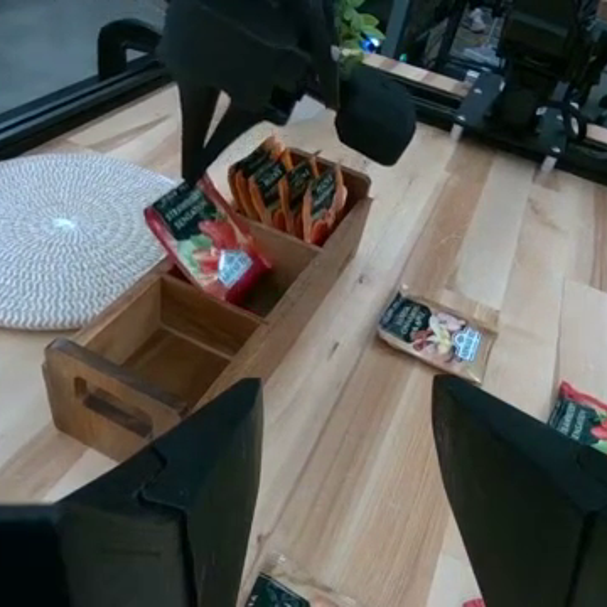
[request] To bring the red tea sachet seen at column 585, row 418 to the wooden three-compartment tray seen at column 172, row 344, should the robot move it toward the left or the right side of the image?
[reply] Left.
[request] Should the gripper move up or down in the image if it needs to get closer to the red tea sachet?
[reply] Down.
